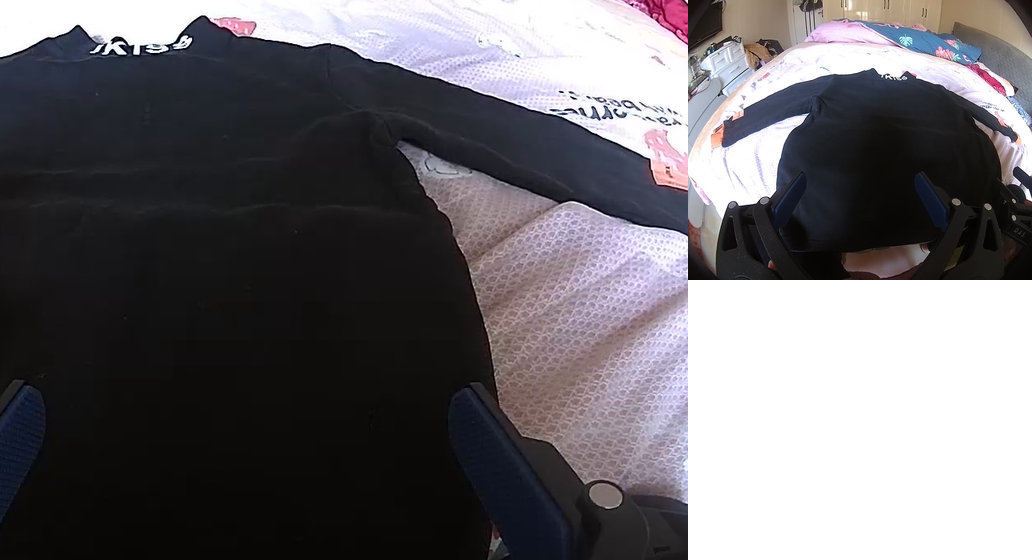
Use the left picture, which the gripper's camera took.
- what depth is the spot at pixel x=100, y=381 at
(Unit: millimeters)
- ~161mm
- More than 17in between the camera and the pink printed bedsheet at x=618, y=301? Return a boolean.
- false
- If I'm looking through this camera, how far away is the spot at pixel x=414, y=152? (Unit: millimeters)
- ~289mm
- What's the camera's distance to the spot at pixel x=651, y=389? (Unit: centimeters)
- ~19.0cm
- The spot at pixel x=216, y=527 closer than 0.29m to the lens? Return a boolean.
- true
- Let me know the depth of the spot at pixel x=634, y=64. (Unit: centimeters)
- ~49.5cm
